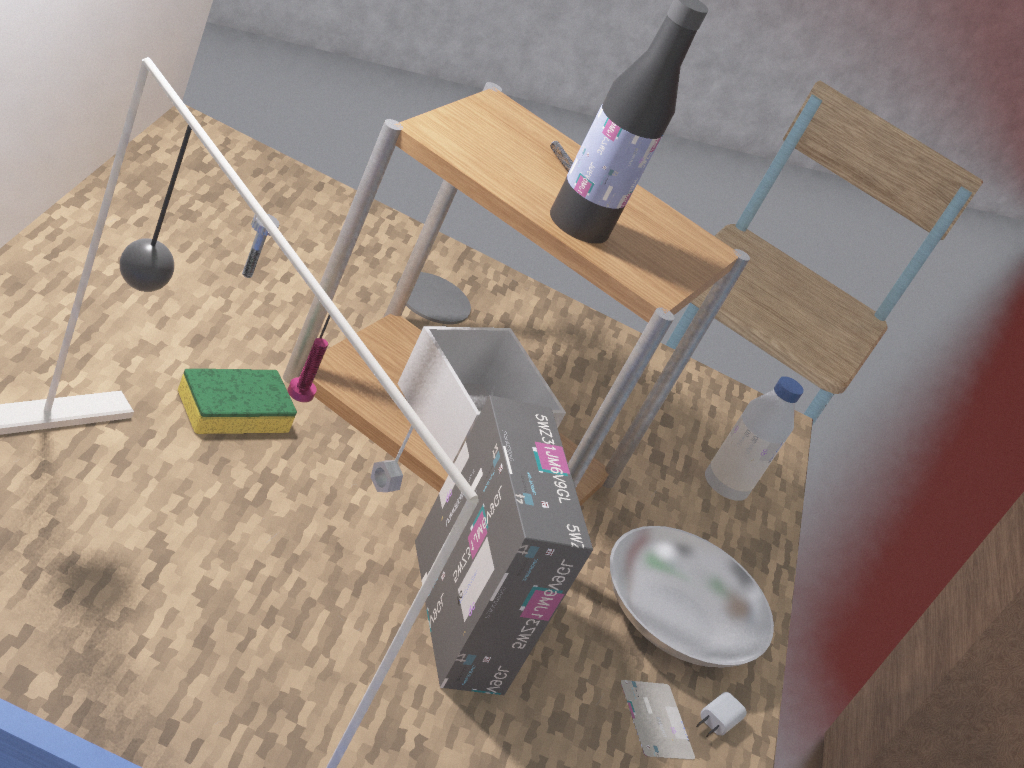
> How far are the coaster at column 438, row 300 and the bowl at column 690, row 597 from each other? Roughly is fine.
0.5 metres.
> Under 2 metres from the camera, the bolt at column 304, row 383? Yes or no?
Yes.
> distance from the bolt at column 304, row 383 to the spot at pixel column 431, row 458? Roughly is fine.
0.5 metres.
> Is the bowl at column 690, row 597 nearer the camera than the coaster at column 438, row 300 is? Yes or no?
Yes.
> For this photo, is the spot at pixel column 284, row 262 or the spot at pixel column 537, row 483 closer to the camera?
The spot at pixel column 537, row 483.
